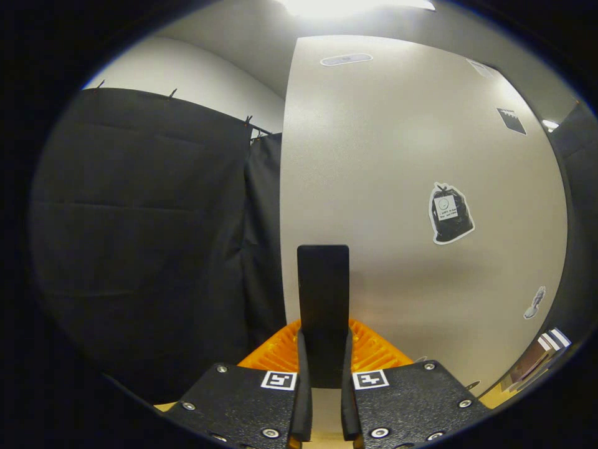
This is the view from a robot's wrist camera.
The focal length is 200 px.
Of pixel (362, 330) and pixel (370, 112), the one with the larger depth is pixel (370, 112).
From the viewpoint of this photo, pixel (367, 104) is 14.6 cm away.
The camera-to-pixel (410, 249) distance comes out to 13.2 cm.
